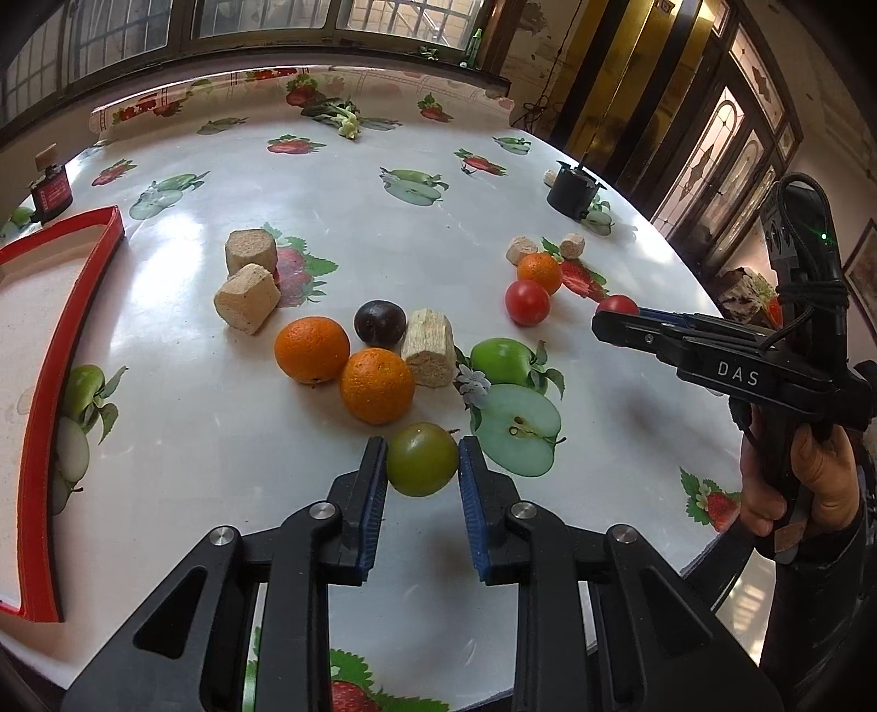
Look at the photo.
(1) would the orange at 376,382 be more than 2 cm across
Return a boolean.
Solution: true
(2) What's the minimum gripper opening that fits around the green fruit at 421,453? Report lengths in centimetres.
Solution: Around 2.5 cm, I'd say.
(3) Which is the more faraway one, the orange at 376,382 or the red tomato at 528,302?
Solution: The farther one is the red tomato.
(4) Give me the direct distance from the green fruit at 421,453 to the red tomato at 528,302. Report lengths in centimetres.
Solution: Estimated: 14.3 cm.
